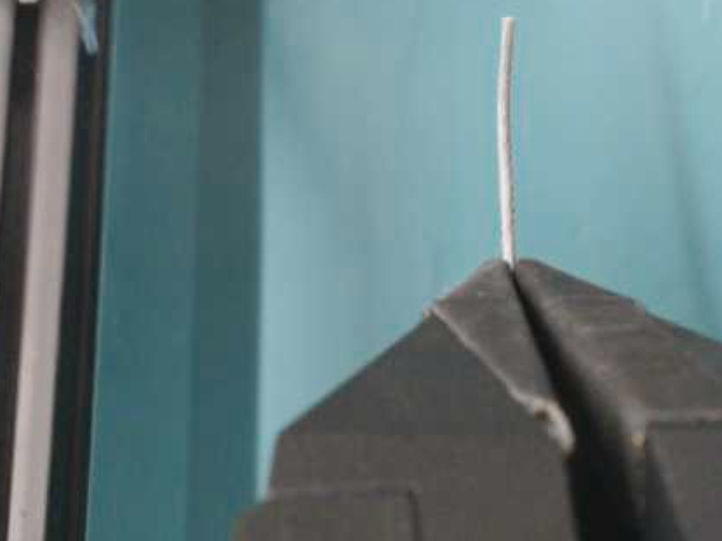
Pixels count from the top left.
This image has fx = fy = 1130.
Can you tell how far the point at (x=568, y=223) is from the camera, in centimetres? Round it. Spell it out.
twenty-three centimetres
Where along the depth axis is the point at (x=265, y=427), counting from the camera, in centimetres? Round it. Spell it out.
twenty-three centimetres
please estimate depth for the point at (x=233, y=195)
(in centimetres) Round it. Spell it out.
twenty-four centimetres
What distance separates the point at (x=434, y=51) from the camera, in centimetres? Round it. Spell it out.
twenty-five centimetres
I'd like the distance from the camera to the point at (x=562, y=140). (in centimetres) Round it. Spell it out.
twenty-four centimetres
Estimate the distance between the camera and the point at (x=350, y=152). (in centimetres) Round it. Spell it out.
twenty-four centimetres
